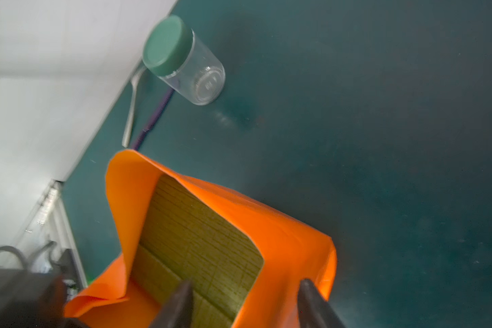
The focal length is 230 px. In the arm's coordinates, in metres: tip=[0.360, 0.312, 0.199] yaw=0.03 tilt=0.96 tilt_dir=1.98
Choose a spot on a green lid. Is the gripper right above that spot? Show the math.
Green lid: pixel (167, 48)
Where the gripper would land: (239, 295)
Offset right in the picture ≈ -0.150 m
Offset up in the picture ≈ 0.276 m
Picture right, in the arm's axes = (cos(yaw), sin(yaw)) = (cos(0.03), sin(0.03)) = (1.000, 0.030)
Picture up, in the arm's axes = (-sin(yaw), cos(yaw)) = (-0.030, 1.000)
Move = offset right × picture right + offset up × picture up = -0.150 × (1.000, 0.030) + 0.276 × (-0.030, 1.000) = (-0.158, 0.272) m
Goal = tip + move = (0.360, 0.312) + (-0.158, 0.272) = (0.202, 0.584) m
Length of the move = √((-0.158)² + 0.272²) = 0.315 m
Lined up (within 0.02 m)? 0.315 ≥ 0.02, so no
